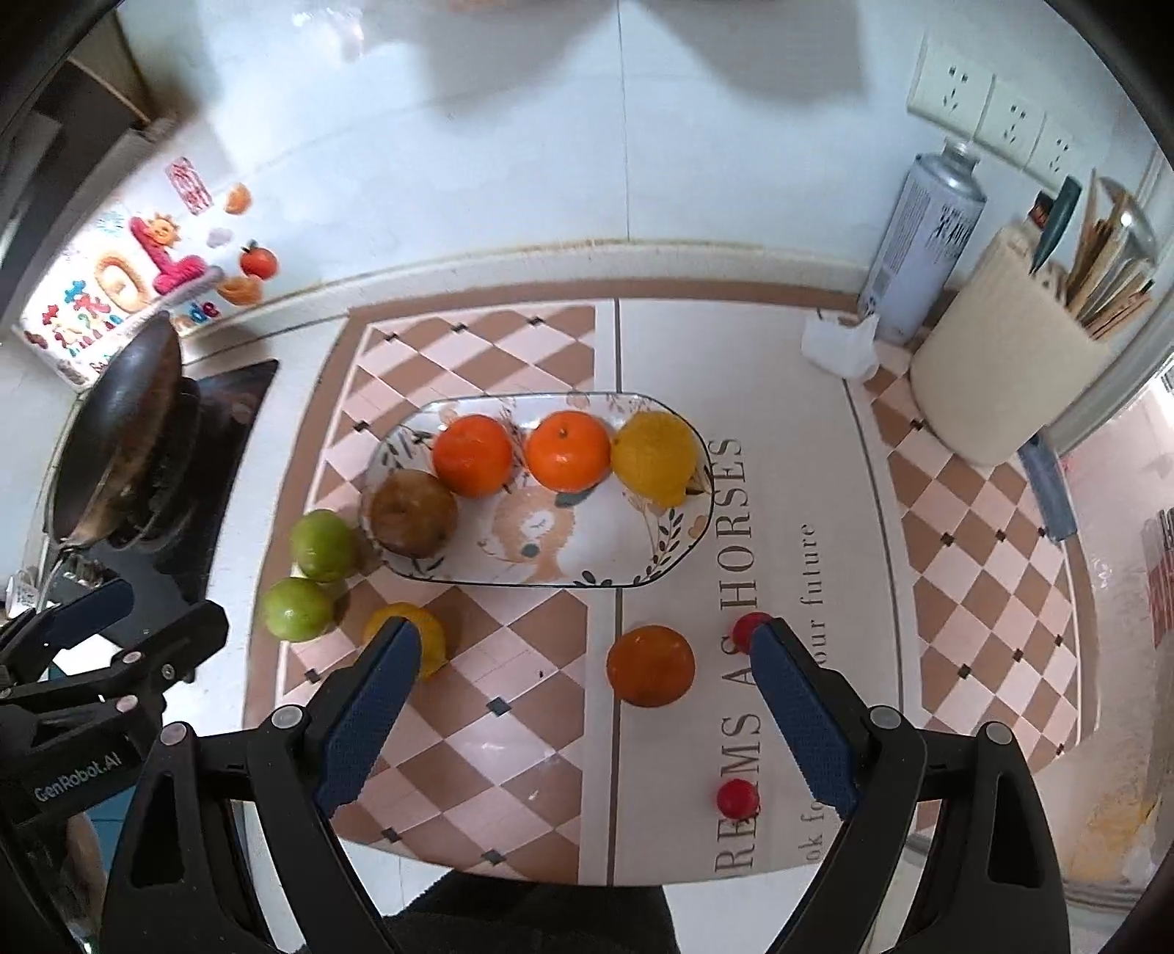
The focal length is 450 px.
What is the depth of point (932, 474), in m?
0.334
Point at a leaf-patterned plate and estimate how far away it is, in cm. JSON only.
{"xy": [588, 547], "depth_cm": 32.8}
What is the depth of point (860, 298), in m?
0.411
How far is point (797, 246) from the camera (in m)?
0.398
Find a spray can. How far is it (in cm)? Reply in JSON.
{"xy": [929, 246], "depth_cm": 27.8}
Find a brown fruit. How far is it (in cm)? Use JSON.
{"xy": [413, 512], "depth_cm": 28.8}
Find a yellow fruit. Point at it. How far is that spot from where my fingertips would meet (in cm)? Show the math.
Where the fingertips would meet: at (587, 623), depth ≈ 12.9 cm
Yellow fruit: at (655, 457), depth ≈ 29.6 cm
Ahead = object depth - fingertip depth = 29.6 - 12.9 = 16.7 cm
Right of the fingertips ≈ 4.6 cm
Down from the fingertips ≈ -6.3 cm
Total distance = √(ahead² + right² + down²) = √(16.7² + 4.6² + (-6.3)²) = 18.4 cm
